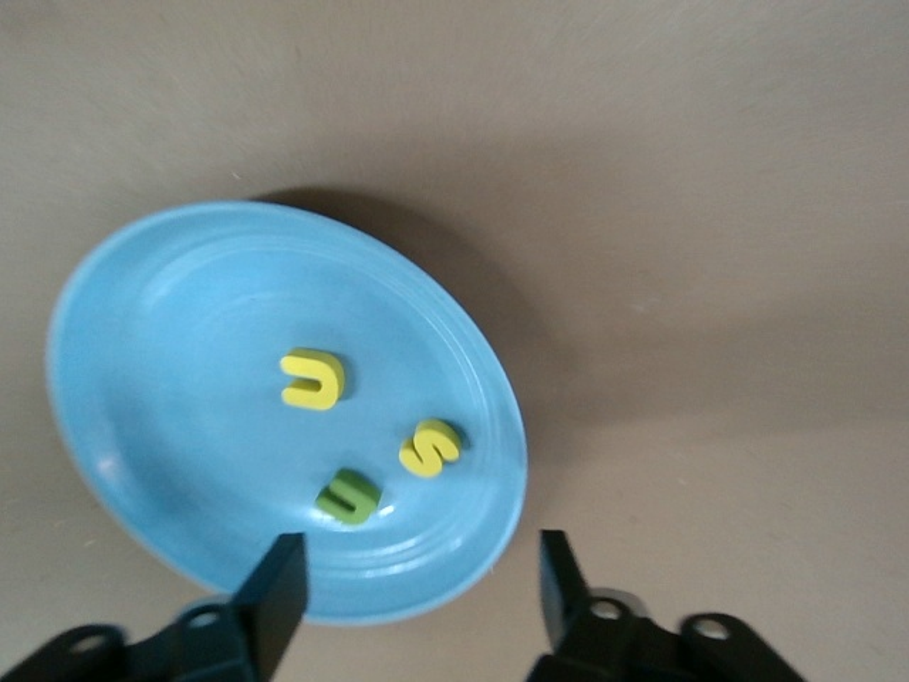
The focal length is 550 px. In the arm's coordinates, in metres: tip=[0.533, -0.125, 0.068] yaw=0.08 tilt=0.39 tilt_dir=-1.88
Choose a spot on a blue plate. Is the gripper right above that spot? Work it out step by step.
Blue plate: pixel (171, 311)
Where the gripper would land: (458, 429)
Gap right in the image ≈ -0.117 m
Gap up in the image ≈ 0.046 m
Image right, in the arm's axes = (cos(yaw), sin(yaw)) = (cos(0.08), sin(0.08)) = (0.997, 0.080)
Image up, in the arm's axes = (-sin(yaw), cos(yaw)) = (-0.080, 0.997)
Move = gap right × image right + gap up × image up = -0.117 × (0.997, 0.080) + 0.046 × (-0.080, 0.997) = (-0.120, 0.037) m
Goal = tip + move = (0.533, -0.125) + (-0.120, 0.037) = (0.413, -0.088) m
Length of the move = √((-0.120)² + 0.037²) = 0.126 m
Lined up (within 0.02 m)? 0.126 ≥ 0.02, so no
